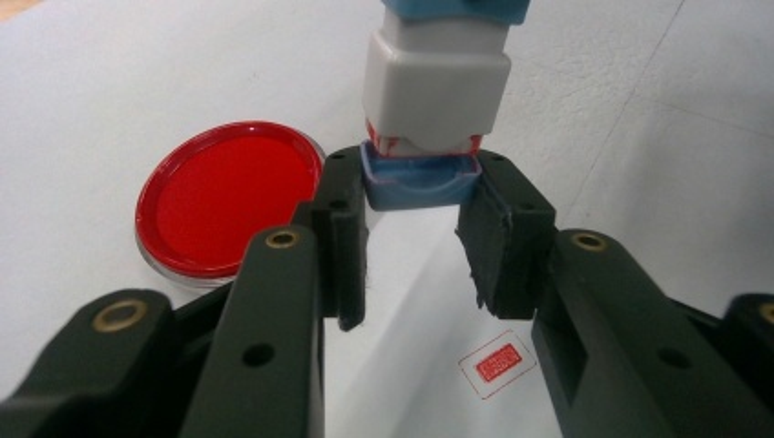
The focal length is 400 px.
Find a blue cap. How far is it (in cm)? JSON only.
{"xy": [420, 187], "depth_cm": 9.5}
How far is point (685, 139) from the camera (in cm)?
17.3
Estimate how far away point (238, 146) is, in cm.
17.4
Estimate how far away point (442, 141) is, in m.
0.092
